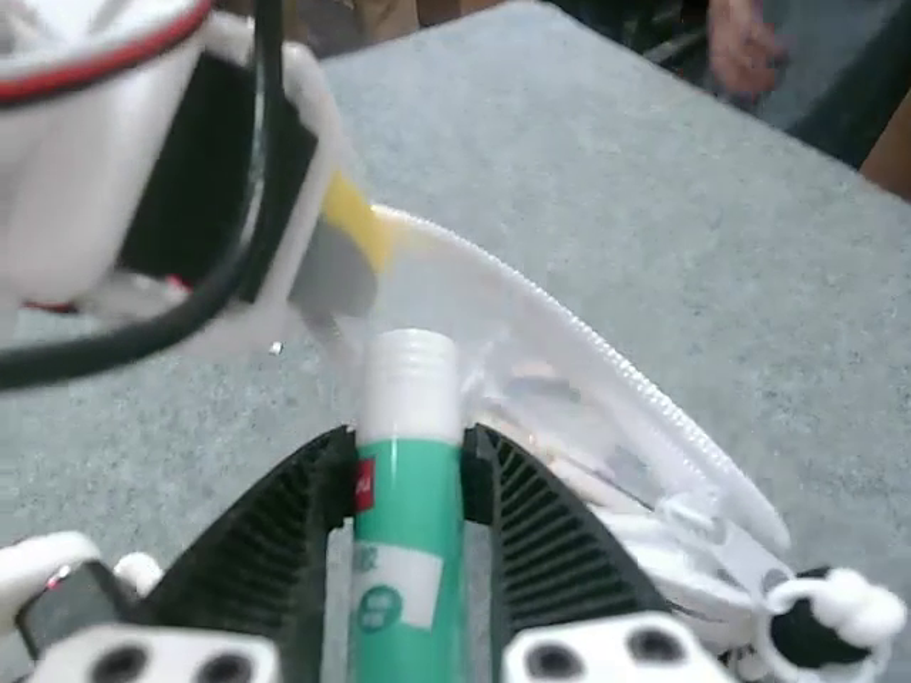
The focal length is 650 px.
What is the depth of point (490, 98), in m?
0.508
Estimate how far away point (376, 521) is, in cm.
12.3
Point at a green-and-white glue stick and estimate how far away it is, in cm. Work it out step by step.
Position in the image: (409, 522)
Edges: (356, 506), (461, 506)
Span in pixels = 461 - 356 = 105 px
True span ~ 2.1 cm
Depth = focal length * true span / span in pixels = 650 * 2.1 / 105 = 13.0 cm
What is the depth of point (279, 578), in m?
0.091
